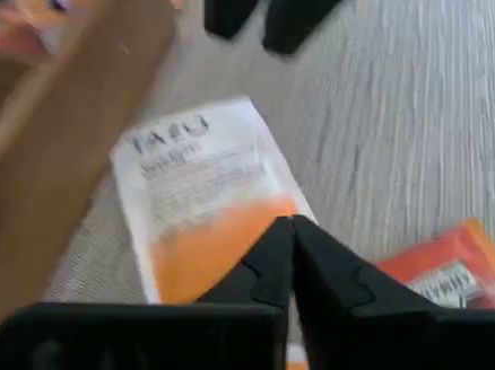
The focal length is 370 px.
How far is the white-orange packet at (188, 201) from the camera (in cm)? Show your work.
Actual size ≈ 6.8 cm
Endpoints: (130, 232), (281, 153)
Apparent size = √((281 − 130)² + (232 − 153)²) = 170 px
Distance = focal length × actual size ÷ apparent size = 370 × 6.8 ÷ 170 = 14.8 cm
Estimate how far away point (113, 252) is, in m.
0.133
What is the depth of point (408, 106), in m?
0.171
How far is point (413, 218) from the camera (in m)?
0.141
